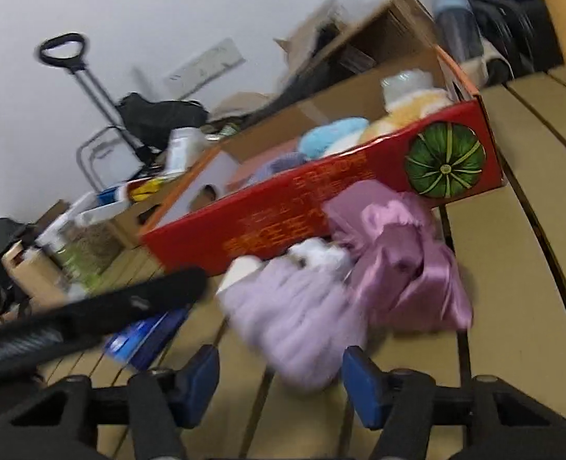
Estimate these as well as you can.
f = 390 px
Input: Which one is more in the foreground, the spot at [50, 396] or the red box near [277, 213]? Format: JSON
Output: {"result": "spot at [50, 396]"}
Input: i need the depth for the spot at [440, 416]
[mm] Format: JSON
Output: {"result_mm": 83}
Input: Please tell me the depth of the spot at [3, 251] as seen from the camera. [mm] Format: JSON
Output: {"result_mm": 1325}
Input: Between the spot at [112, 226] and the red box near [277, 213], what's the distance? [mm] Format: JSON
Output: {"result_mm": 429}
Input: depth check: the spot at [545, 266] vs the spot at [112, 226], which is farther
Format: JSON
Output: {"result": "spot at [112, 226]"}
